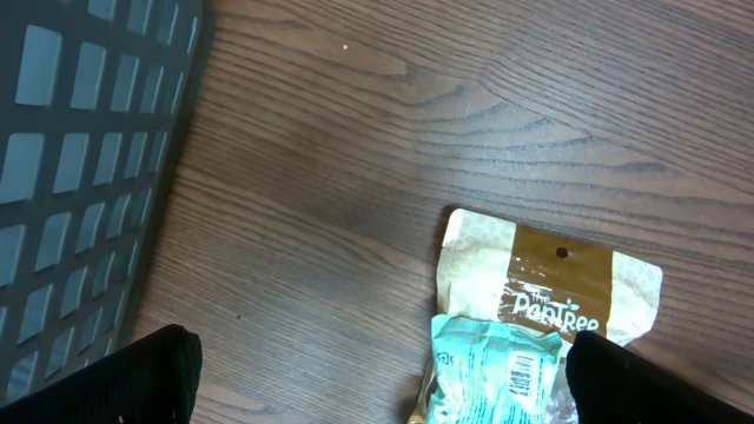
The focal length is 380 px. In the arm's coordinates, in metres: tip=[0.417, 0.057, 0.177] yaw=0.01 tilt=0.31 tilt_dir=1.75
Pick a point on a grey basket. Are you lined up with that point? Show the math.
Grey basket: at (98, 68)
Going straight down, the gripper lands at: (390, 221)
Gap right in the image: about -0.115 m
Gap up in the image: about 0.081 m
Image right, in the arm's axes = (cos(yaw), sin(yaw)) = (cos(0.01), sin(0.01)) = (1.000, 0.010)
Image up, in the arm's axes = (-sin(yaw), cos(yaw)) = (-0.010, 1.000)
Move = gap right * image right + gap up * image up = -0.115 * (1.000, 0.010) + 0.081 * (-0.010, 1.000) = (-0.116, 0.080) m
Goal = tip + move = (0.417, 0.057) + (-0.116, 0.080) = (0.301, 0.137) m
Length of the move = sqrt((-0.116)^2 + 0.080^2) = 0.141 m
Lined up (within 0.02 m)? 0.141 >= 0.02, so no
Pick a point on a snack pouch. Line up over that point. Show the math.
Snack pouch: at (496, 360)
Going straight down, the gripper lands at: (390, 221)
Gap right in the image: about 0.067 m
Gap up in the image: about -0.078 m
Image right, in the arm's axes = (cos(yaw), sin(yaw)) = (cos(0.01), sin(0.01)) = (1.000, 0.010)
Image up, in the arm's axes = (-sin(yaw), cos(yaw)) = (-0.010, 1.000)
Move = gap right * image right + gap up * image up = 0.067 * (1.000, 0.010) + (-0.078) * (-0.010, 1.000) = (0.068, -0.077) m
Goal = tip + move = (0.417, 0.057) + (0.068, -0.077) = (0.485, -0.020) m
Length of the move = sqrt(0.068^2 + (-0.077)^2) = 0.103 m
Lined up before moving (within 0.02 m)? 0.103 >= 0.02, so no
